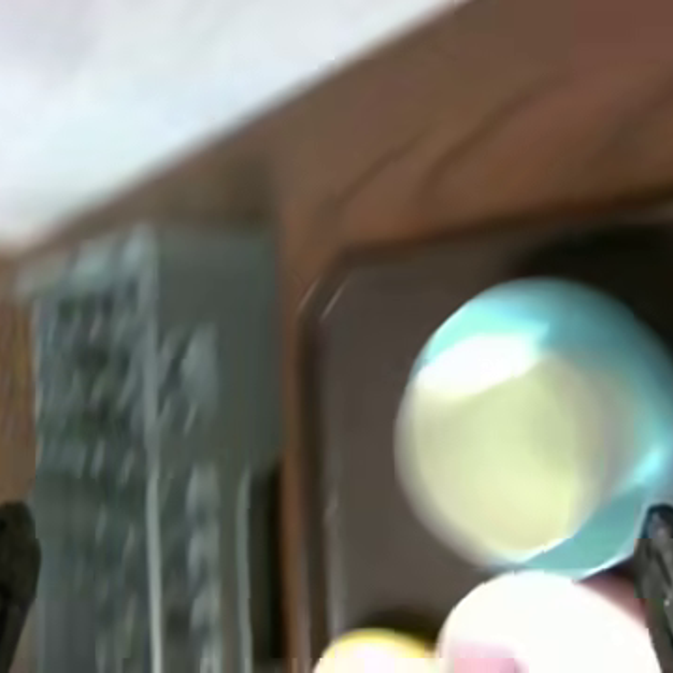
> How far left or right of the fingertips is the light blue bowl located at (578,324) (inches)?
3.7 in to the right
> Does the TCP fall short of the light blue bowl after 11 in along its heading?
no
